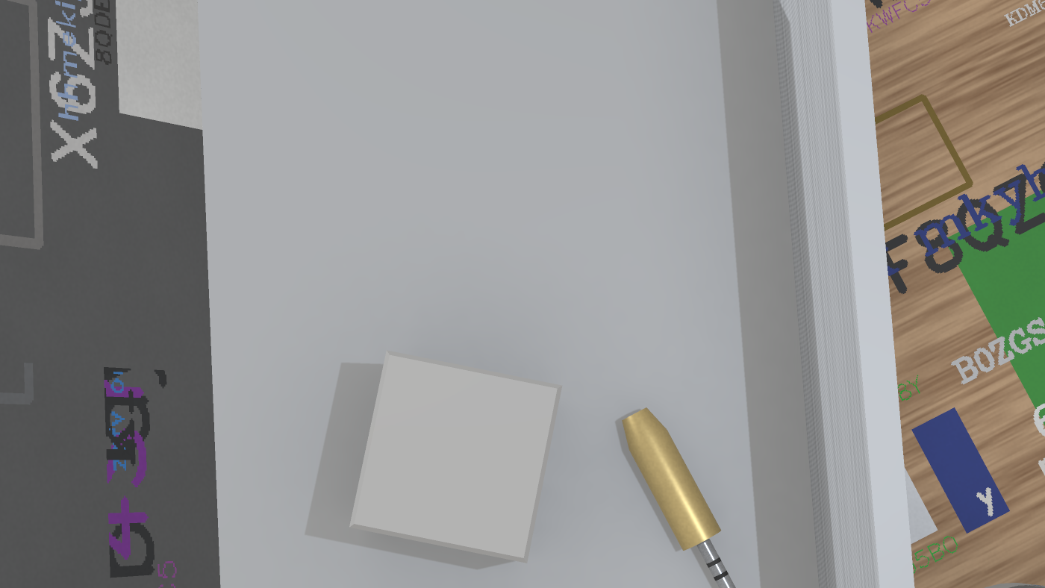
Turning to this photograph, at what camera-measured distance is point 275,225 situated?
0.443 metres

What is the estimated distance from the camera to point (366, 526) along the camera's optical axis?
0.395 metres

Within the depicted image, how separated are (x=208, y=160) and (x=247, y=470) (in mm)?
77

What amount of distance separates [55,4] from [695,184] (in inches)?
7.31

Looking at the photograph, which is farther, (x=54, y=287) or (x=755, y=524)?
(x=755, y=524)

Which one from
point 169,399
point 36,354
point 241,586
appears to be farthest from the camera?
point 241,586

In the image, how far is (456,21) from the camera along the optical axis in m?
0.450

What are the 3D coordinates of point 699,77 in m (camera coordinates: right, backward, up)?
(0.044, -0.449, 0.054)

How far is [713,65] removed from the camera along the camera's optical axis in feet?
1.474

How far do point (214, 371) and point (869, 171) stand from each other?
16.6 centimetres

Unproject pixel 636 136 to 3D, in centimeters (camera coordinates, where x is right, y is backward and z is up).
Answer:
(2.8, -44.7, 3.9)

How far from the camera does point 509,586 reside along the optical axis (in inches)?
17.06

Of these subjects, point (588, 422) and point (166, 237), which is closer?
point (166, 237)

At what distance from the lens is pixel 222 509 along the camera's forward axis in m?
0.435

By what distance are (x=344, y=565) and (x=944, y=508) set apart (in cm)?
14.6

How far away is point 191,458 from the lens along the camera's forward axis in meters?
0.319

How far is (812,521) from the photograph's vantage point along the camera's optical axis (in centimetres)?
43.6
